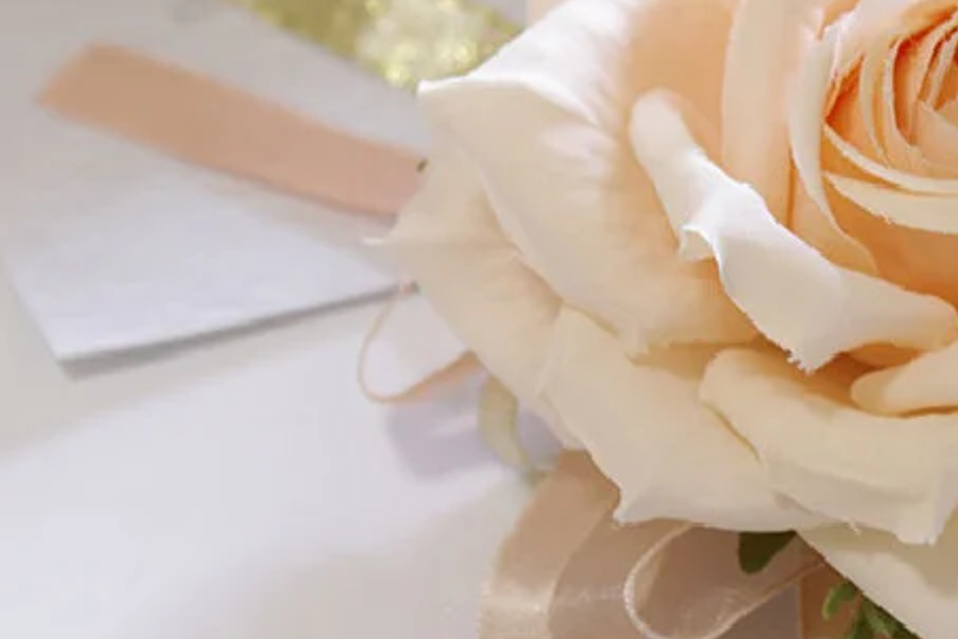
how far apart the cream rose at 920,168 and the point at 297,85
=> 8.7 cm
What is the distance between the camera and the cream rose at 920,168?
=> 23.7 cm
What's the depth to the point at 811,443?
=> 23.6 cm
I'd like the distance from the camera to the ribbon tail at 229,130.
=> 29.8 cm
